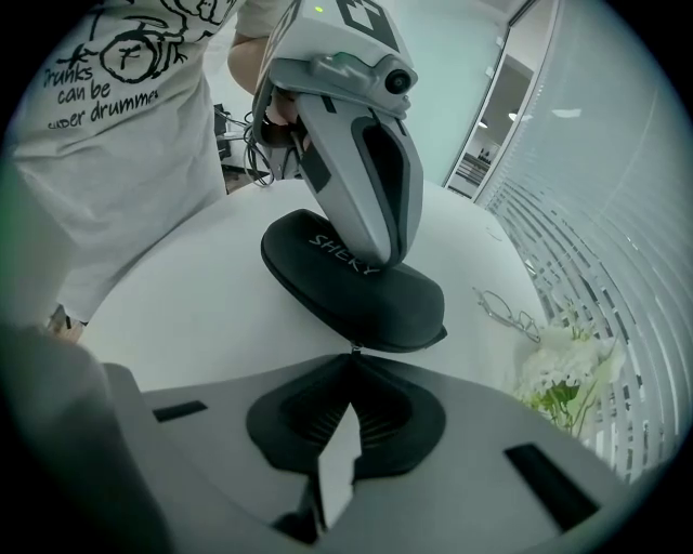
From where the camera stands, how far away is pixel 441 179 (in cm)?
139.4

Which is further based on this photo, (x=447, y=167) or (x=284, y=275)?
(x=447, y=167)

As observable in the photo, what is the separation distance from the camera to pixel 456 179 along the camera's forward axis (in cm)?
141.4

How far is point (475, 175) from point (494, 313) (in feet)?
6.321

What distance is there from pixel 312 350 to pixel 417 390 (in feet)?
0.237

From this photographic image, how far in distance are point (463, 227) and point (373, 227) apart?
340 millimetres

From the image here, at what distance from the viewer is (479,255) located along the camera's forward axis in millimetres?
241

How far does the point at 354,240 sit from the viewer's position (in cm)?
7.4

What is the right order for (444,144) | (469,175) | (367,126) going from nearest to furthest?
(367,126)
(444,144)
(469,175)

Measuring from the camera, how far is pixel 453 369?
116mm

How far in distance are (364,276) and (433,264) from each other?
0.155m

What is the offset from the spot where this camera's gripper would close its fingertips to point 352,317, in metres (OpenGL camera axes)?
(0.009, 0.033, 0.029)

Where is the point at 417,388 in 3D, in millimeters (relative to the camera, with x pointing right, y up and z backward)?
(30, -50, -60)

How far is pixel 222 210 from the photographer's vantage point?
0.589ft

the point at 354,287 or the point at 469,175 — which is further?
the point at 469,175

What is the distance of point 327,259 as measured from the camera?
83mm

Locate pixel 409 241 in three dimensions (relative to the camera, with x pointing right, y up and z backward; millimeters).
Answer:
(30, 16, -76)

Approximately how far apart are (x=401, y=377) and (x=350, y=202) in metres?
0.083

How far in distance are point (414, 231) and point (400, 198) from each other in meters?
0.018

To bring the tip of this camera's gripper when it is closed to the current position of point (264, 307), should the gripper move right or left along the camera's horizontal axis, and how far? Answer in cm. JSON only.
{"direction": "left", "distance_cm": 5.8}

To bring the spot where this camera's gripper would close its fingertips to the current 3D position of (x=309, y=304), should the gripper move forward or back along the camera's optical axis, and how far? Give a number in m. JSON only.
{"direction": "back", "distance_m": 0.024}

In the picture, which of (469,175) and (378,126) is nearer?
(378,126)

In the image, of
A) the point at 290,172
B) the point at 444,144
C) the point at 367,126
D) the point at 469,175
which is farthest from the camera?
the point at 469,175

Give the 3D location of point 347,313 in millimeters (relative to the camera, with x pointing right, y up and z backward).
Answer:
(-1, -18, -78)

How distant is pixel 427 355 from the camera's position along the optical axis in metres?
0.121

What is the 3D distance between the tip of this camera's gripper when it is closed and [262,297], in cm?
7.4

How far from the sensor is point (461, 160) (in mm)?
1145
